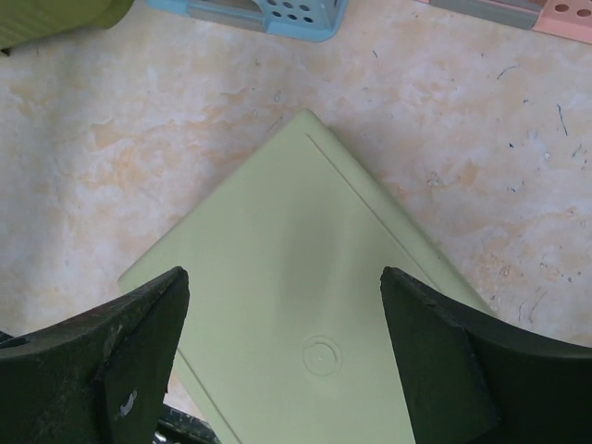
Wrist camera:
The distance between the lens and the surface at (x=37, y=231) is 394 millimeters.
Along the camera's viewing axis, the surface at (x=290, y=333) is 233 millimeters out.
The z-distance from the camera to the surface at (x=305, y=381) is 230 millimeters.
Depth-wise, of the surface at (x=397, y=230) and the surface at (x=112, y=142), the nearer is the surface at (x=397, y=230).
